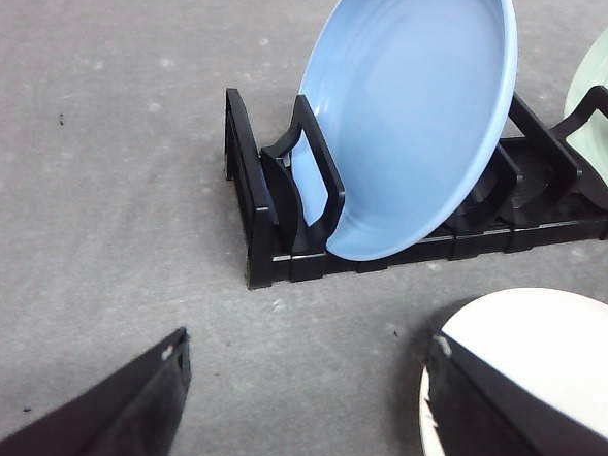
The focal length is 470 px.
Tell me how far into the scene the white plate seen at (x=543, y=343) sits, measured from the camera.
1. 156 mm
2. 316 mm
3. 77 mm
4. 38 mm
2
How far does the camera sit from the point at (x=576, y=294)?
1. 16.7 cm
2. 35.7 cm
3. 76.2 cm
2
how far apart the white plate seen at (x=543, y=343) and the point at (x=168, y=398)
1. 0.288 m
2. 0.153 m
1
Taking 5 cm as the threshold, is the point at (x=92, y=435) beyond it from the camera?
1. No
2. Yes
2
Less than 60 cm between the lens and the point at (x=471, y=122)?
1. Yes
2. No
1
